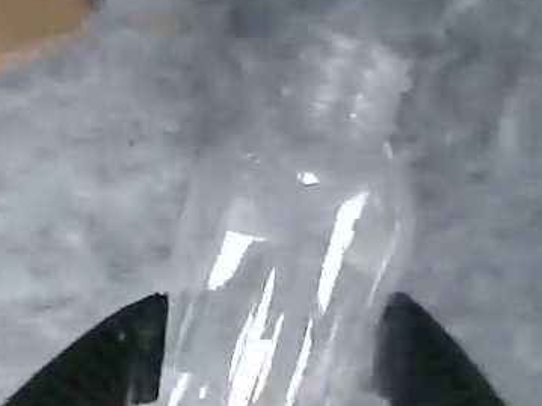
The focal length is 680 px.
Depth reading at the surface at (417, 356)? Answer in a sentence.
The camera is 11.4 centimeters from the surface at (417, 356).

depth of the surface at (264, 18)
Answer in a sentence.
I'd say 13.6 centimeters.

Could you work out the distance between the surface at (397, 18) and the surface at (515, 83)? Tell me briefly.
Roughly 2.7 centimeters in a straight line.

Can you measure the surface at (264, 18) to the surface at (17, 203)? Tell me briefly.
Somewhere around 6.7 centimeters.

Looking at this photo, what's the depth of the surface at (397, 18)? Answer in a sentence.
I'd say 13.5 centimeters.

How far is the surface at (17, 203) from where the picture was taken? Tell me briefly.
15.0 centimeters.

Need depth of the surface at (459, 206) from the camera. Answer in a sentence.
It's about 14.7 centimeters away.

